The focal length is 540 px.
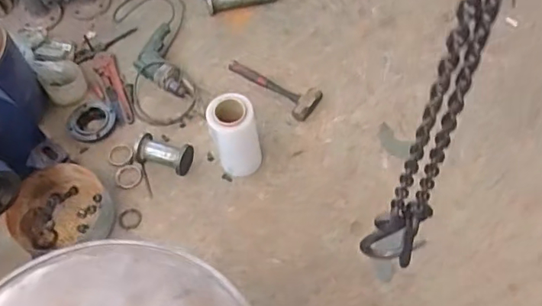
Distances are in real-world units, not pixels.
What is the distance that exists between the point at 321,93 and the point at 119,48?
712 mm

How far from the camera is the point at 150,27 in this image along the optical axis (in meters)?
1.858

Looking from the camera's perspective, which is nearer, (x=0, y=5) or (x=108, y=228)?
(x=108, y=228)

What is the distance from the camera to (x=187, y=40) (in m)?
1.822

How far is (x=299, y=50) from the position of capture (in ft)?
5.929

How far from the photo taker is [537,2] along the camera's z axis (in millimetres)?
1778

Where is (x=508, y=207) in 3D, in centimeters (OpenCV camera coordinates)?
(62.2, 14.3, 140.1)

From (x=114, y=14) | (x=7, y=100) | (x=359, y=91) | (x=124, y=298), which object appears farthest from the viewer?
(x=114, y=14)

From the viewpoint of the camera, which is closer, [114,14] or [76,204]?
[76,204]

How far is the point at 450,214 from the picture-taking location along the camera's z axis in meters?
1.394

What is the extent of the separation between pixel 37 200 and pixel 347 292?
0.895 metres

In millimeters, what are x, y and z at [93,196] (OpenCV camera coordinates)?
(-498, 121, 1502)

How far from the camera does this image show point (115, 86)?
1.727 metres

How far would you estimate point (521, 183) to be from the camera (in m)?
1.440

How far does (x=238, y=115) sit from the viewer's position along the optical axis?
1356 millimetres

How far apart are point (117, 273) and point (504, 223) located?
106.7 centimetres

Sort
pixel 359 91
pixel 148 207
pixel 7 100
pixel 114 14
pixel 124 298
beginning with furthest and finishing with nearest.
1. pixel 114 14
2. pixel 359 91
3. pixel 148 207
4. pixel 7 100
5. pixel 124 298

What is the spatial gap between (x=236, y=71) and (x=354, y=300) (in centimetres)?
82.3

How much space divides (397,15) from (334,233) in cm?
80.2

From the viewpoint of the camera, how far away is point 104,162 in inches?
61.78

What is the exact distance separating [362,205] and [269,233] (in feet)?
0.874

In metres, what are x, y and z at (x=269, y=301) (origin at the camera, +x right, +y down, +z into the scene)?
(-0.005, 0.362, 1.312)

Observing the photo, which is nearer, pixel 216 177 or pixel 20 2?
pixel 216 177
